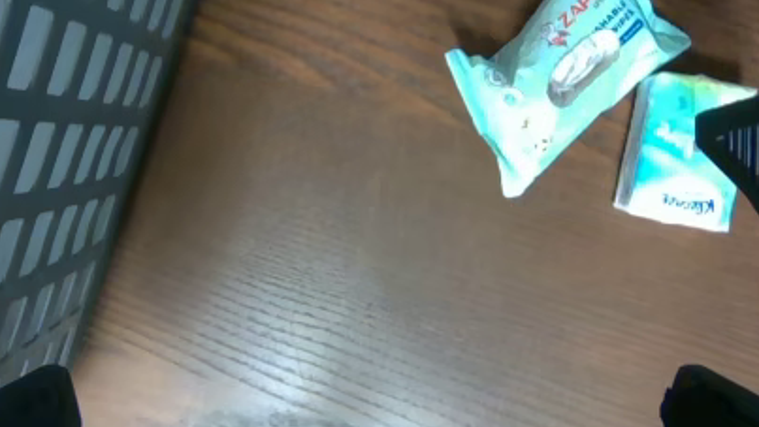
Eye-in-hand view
The gap between the jaw tips and the packet located at [592, 44] is about 10.0 inches.
